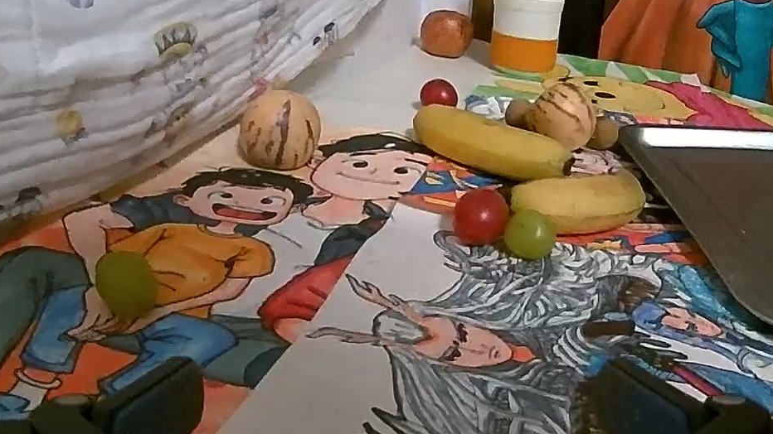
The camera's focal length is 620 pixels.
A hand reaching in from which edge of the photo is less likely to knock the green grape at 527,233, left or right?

left

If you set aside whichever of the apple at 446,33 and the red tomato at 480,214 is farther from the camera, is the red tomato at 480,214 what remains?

yes

